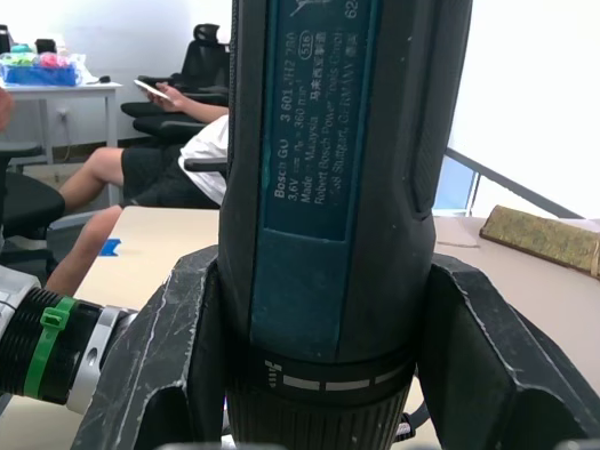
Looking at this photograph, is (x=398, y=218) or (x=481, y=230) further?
(x=481, y=230)

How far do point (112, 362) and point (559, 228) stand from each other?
2.103 ft

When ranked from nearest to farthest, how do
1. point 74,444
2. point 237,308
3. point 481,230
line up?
point 74,444 < point 237,308 < point 481,230

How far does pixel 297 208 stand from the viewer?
65mm

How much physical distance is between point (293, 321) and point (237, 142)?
0.094ft

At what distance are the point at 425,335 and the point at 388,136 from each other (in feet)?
0.132

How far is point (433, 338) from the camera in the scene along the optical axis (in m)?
0.080

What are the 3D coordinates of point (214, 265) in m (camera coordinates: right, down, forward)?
(-0.015, 0.007, 0.082)

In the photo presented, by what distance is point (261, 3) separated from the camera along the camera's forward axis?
0.196 ft

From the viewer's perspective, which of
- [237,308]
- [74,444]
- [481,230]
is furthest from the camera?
[481,230]

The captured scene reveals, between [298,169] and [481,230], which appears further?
[481,230]

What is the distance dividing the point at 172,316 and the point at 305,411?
0.029m

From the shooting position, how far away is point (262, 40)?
0.199 feet

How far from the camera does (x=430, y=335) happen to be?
0.081 meters

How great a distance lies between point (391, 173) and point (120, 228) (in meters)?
0.540

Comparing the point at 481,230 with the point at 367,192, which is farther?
the point at 481,230

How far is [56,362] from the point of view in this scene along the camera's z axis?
0.230 meters

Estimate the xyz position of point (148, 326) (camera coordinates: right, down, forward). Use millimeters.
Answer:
(-22, 15, 65)

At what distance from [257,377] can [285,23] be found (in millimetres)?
56

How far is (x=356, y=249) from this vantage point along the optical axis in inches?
2.57

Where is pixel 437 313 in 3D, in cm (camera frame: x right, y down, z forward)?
(2.3, 1.5, 7.8)

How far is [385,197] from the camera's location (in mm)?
63

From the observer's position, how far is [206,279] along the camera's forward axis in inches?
3.00
